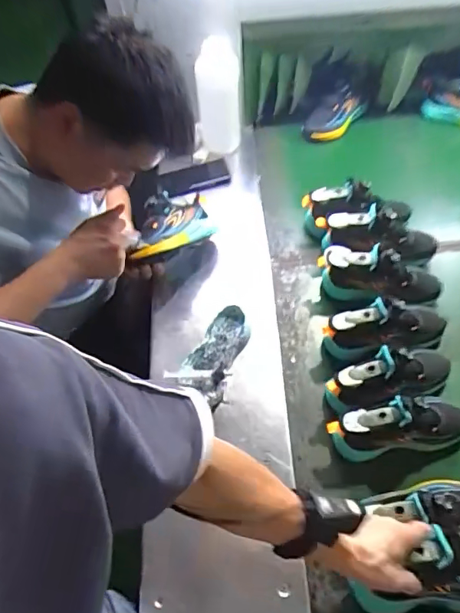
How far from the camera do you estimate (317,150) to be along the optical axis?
1212 mm

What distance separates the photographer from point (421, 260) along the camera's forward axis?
951 mm

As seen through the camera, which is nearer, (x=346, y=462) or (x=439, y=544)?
(x=439, y=544)

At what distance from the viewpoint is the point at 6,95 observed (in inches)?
29.68

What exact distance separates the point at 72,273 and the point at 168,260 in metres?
0.23

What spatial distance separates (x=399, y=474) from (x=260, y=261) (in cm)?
56.7

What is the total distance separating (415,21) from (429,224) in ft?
1.34

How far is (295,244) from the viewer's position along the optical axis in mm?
1014

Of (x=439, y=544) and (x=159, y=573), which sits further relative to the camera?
(x=159, y=573)

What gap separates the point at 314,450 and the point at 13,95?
75.3 centimetres

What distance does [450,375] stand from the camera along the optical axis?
86.9cm

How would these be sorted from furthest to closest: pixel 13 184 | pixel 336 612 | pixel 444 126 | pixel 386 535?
1. pixel 444 126
2. pixel 13 184
3. pixel 336 612
4. pixel 386 535

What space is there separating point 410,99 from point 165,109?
75.0 centimetres

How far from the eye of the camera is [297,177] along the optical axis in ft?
4.08

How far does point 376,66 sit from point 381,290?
573 millimetres

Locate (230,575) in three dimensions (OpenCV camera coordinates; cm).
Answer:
(0.1, 38.9, 69.3)

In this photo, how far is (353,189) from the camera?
37.19 inches

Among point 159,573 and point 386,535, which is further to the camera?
point 159,573

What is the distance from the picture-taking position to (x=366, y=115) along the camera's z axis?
121.6cm

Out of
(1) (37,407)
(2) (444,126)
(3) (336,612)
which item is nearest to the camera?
(1) (37,407)

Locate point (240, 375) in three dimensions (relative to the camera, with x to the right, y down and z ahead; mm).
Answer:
(25, 169, 1166)

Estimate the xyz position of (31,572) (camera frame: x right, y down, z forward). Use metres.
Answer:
(-0.096, 0.128, 0.232)

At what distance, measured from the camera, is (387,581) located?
1.725 feet
